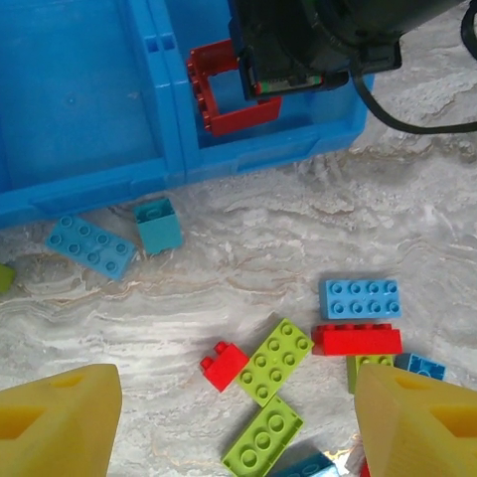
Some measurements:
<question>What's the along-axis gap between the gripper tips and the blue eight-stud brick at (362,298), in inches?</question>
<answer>It's 8.0 in.</answer>
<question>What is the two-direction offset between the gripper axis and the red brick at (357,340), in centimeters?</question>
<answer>Shift 9.3 cm right and 12.9 cm down.</answer>
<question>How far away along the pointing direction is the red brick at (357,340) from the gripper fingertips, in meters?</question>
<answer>0.170 m more.</answer>
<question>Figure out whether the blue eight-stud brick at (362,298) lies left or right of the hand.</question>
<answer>That's right.</answer>
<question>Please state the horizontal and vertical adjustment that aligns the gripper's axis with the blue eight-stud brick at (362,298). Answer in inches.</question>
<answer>Go 4.1 in right and 4.4 in down.</answer>
